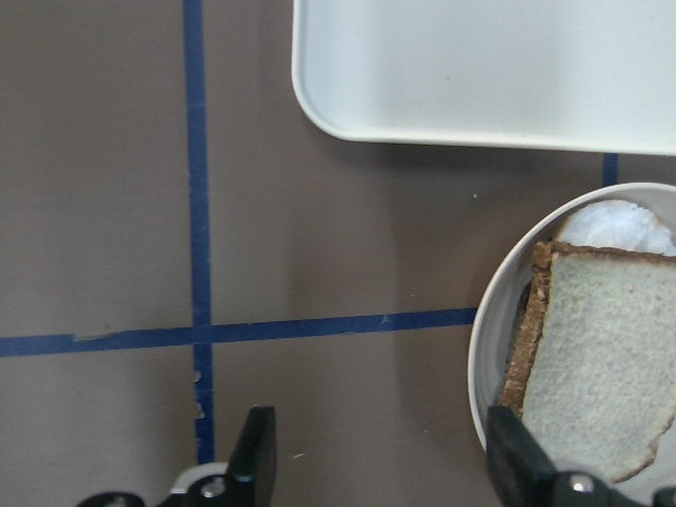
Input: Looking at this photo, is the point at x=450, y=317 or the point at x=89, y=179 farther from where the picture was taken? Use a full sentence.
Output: As for the point at x=450, y=317 and the point at x=89, y=179, the farther away is the point at x=450, y=317.
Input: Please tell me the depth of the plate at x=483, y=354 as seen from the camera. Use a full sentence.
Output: Along the camera's viewing axis, the plate at x=483, y=354 is 27.4 centimetres out.
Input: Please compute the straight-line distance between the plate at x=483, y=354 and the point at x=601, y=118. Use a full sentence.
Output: The direct distance between the plate at x=483, y=354 and the point at x=601, y=118 works out to 15.4 centimetres.
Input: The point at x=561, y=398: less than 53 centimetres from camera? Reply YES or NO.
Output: YES.
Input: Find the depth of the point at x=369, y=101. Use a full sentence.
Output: Seen from the camera, the point at x=369, y=101 lies at a depth of 26.3 centimetres.
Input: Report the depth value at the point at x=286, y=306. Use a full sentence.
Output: From where the picture was taken, the point at x=286, y=306 is about 26.8 centimetres away.
